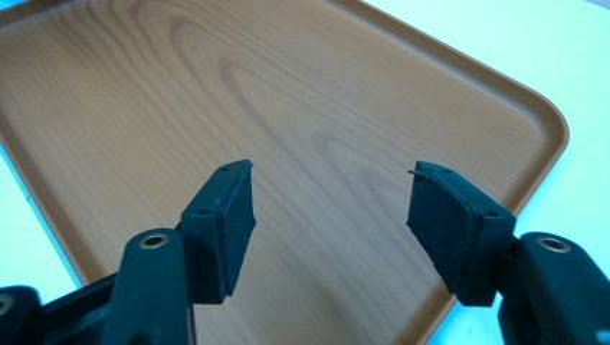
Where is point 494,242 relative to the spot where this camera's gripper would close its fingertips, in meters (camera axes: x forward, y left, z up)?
(-0.040, -0.035, -0.010)

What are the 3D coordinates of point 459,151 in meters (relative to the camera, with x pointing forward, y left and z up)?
(0.191, -0.095, 0.013)

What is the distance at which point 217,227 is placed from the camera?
0.073 m

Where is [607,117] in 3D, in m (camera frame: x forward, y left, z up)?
(0.209, -0.204, 0.037)

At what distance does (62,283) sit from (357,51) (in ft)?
0.776

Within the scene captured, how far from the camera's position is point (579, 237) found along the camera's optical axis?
6.50 inches

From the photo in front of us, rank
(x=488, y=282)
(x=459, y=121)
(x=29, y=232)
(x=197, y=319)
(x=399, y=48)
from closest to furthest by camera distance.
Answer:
(x=488, y=282) → (x=197, y=319) → (x=29, y=232) → (x=459, y=121) → (x=399, y=48)

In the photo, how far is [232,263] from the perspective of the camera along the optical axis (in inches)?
3.19

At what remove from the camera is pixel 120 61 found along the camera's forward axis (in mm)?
236

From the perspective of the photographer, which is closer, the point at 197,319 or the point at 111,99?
the point at 197,319

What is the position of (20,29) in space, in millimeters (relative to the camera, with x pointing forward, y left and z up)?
(255, 232, 117)

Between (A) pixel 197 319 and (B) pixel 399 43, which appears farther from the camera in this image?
(B) pixel 399 43

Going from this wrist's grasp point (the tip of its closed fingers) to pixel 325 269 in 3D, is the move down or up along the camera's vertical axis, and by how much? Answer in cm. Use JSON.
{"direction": "down", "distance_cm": 4.1}

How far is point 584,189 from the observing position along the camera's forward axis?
7.10 inches

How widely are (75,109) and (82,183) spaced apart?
0.063 metres

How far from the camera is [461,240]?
77 mm

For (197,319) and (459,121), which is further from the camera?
(459,121)

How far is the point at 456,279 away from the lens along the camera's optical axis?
79 mm

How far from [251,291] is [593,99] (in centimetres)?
26.1

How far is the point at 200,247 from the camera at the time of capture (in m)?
0.073

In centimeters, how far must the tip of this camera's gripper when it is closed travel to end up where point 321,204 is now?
6.1

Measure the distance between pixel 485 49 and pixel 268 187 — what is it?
206mm

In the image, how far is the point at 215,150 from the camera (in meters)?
0.192

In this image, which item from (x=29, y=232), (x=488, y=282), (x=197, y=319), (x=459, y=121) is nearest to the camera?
(x=488, y=282)

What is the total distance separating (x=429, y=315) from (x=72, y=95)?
260 mm

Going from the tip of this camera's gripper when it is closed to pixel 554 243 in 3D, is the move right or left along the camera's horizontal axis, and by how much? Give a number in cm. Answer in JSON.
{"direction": "right", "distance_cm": 4.5}

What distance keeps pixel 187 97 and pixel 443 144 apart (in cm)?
17.2
